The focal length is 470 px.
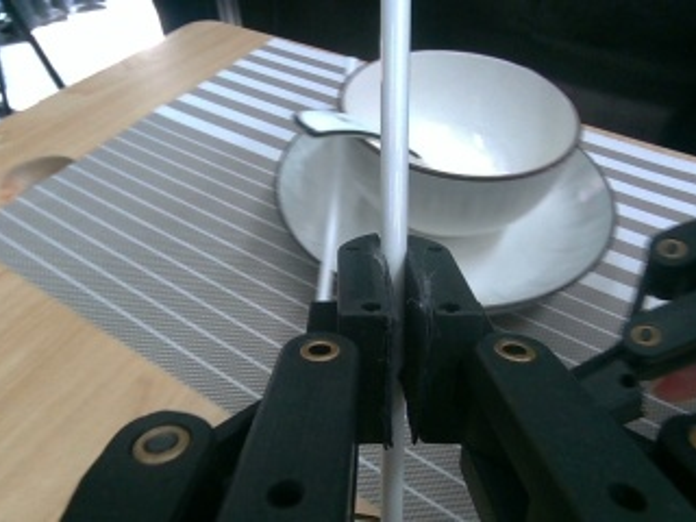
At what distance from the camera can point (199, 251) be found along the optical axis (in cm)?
26.1

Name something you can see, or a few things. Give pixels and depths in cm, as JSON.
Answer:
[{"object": "striped mat", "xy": [155, 196], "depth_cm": 29.1}, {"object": "white chopstick", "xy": [390, 131], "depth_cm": 9.0}, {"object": "saucer", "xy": [562, 231], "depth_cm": 25.5}]

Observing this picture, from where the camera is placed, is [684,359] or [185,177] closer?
[684,359]

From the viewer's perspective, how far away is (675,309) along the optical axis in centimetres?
10.7

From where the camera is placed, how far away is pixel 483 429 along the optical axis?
7.3 cm

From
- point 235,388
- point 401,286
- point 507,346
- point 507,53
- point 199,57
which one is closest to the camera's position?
point 507,346

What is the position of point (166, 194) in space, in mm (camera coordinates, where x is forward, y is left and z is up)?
(292, 112, 41)

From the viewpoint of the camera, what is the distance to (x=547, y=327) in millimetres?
231

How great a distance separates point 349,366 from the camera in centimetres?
6.8

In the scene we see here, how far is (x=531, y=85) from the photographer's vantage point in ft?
0.82

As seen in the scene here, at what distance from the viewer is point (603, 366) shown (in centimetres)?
11.0

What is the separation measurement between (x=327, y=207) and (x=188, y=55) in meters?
0.25

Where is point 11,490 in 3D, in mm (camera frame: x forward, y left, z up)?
(179, 129, -88)

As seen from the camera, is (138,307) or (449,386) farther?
(138,307)

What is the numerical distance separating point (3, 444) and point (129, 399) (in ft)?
0.16

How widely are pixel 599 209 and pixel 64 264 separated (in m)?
0.29

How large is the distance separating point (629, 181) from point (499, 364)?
297mm

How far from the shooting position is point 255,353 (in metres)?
0.22
